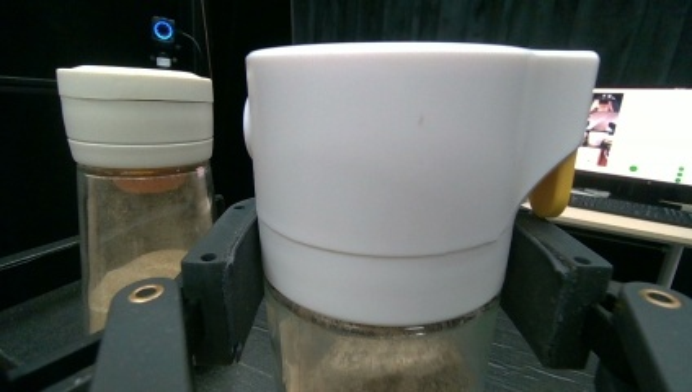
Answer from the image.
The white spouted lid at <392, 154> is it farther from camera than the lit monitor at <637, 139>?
No
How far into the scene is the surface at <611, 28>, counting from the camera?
Approximately 6.8 feet
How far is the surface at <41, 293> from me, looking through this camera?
Approximately 0.7 feet
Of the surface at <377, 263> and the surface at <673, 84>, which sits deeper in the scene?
The surface at <673, 84>
